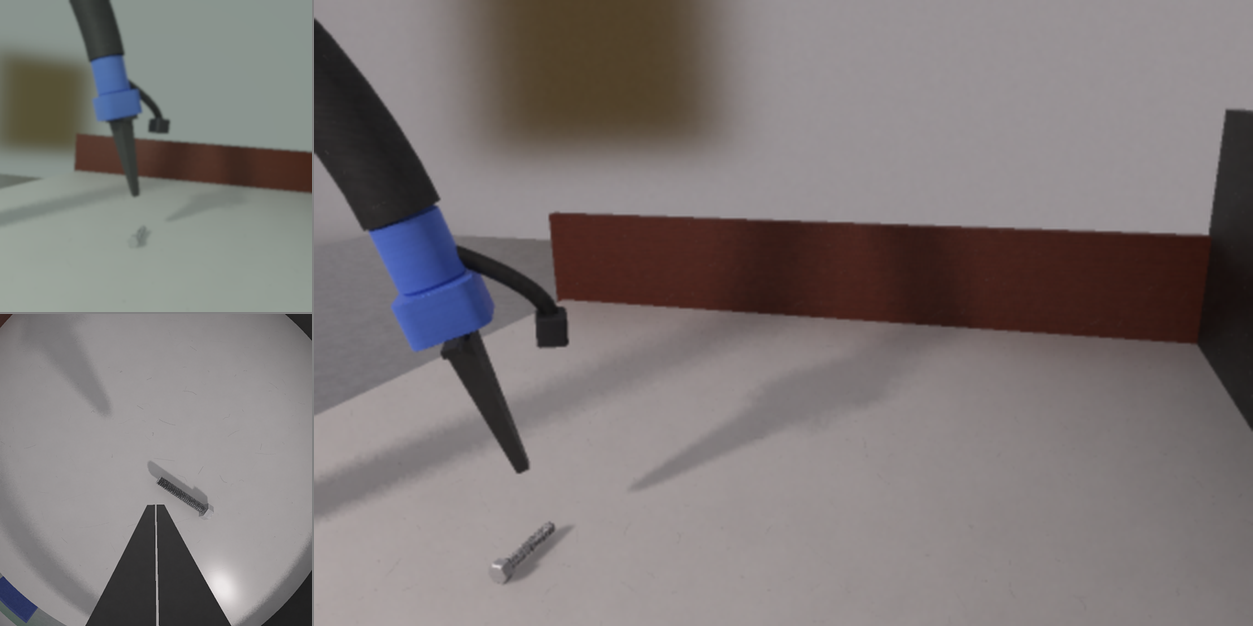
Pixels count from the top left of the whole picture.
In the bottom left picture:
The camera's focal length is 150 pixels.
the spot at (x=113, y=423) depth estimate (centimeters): 15.8
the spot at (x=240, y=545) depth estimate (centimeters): 16.8
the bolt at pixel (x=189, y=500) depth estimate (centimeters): 15.2
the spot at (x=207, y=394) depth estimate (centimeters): 15.9
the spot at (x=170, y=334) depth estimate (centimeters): 15.3
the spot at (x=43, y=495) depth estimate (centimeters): 15.9
